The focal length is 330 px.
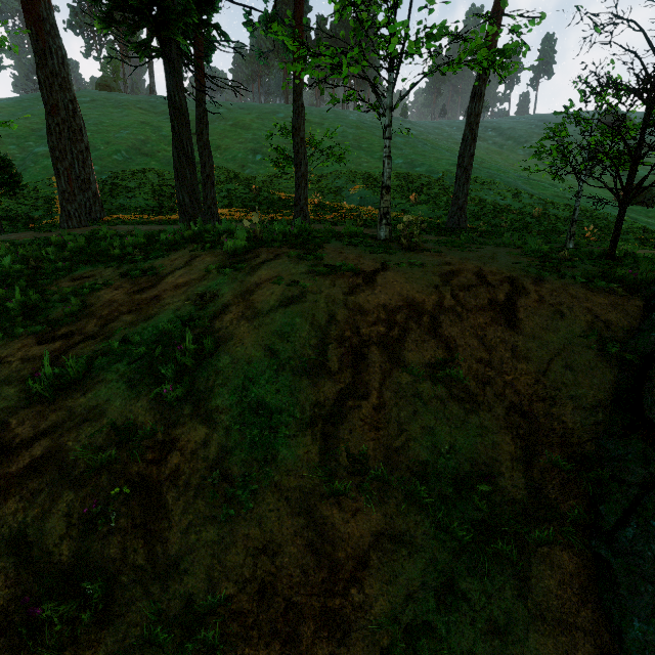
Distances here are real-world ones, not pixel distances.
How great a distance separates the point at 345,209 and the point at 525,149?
72.9 m

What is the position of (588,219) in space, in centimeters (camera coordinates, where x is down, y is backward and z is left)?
(-877, -2661, -2125)

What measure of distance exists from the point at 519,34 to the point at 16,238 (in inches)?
729

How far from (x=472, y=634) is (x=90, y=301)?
769 centimetres

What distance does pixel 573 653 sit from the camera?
9.92ft

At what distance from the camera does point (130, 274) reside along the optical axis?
23.7 feet

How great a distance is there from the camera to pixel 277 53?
78.6 metres

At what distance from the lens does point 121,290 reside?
6613 mm

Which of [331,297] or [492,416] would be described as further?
[331,297]

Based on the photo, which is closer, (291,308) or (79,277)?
(291,308)

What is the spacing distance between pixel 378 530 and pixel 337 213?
19.1 m

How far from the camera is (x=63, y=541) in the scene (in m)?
3.12

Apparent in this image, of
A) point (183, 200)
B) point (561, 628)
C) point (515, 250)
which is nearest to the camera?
point (561, 628)

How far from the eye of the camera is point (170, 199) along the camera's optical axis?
1023 inches

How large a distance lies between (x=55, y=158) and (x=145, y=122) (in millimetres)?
38944

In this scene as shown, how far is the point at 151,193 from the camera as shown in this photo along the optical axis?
26.8m

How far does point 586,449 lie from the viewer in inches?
154

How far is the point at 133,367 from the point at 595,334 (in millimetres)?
6328

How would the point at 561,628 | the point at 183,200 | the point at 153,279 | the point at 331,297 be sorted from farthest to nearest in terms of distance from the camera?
the point at 183,200 → the point at 153,279 → the point at 331,297 → the point at 561,628

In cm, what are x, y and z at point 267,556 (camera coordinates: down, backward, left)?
(235, -337, 62)

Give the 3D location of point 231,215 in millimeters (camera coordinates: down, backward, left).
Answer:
(-7031, -20547, 6004)

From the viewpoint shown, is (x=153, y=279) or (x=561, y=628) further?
(x=153, y=279)

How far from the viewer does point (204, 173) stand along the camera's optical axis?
51.7 feet
